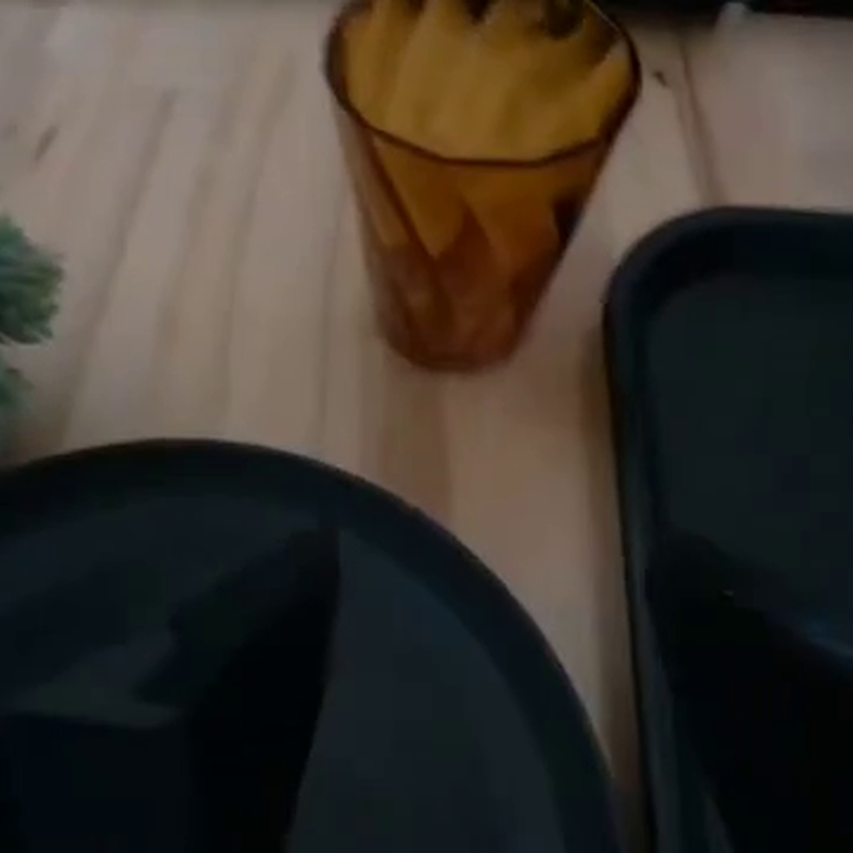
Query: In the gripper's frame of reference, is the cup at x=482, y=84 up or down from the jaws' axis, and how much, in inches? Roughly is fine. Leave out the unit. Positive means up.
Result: 3
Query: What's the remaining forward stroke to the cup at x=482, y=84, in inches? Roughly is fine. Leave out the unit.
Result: 7
